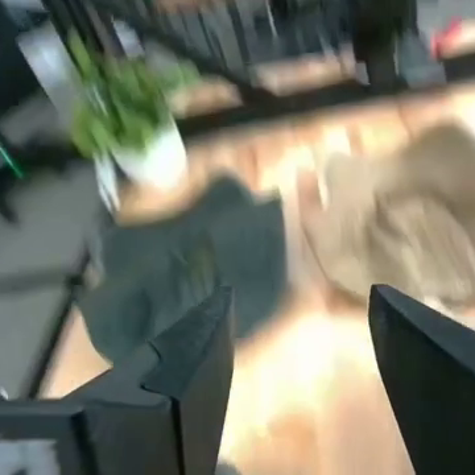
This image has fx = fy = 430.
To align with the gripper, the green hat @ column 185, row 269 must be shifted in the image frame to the right.
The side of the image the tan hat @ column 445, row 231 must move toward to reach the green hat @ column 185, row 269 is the left.
